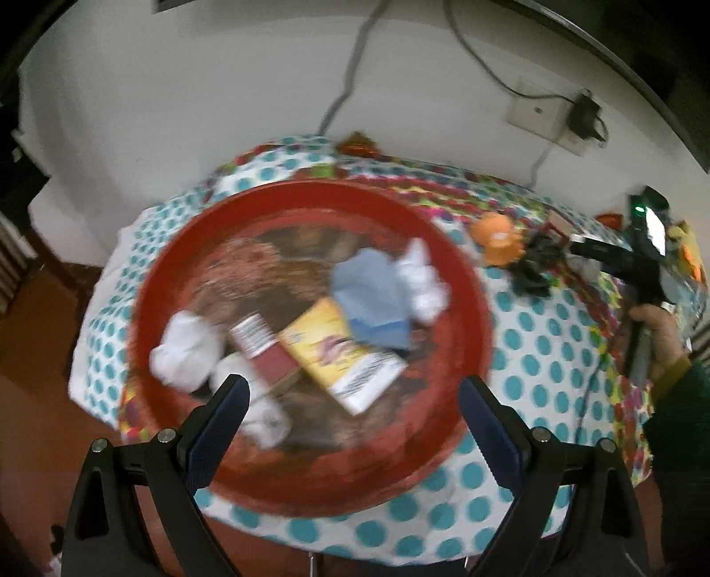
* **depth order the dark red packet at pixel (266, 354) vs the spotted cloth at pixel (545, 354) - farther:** the spotted cloth
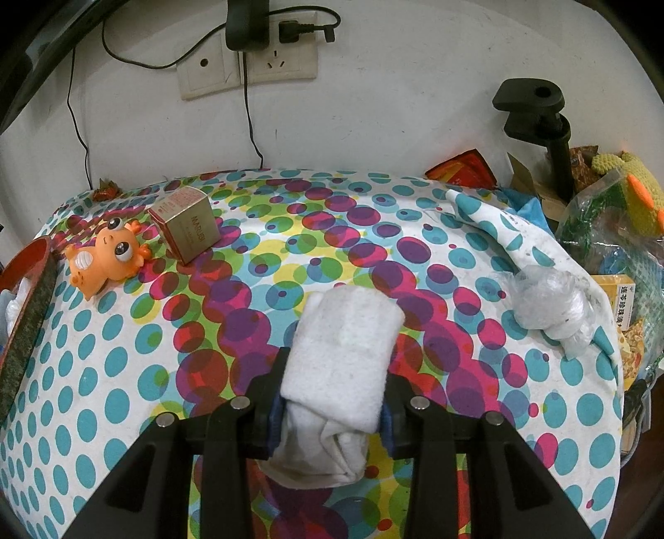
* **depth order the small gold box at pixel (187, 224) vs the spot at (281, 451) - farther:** the small gold box at pixel (187, 224)
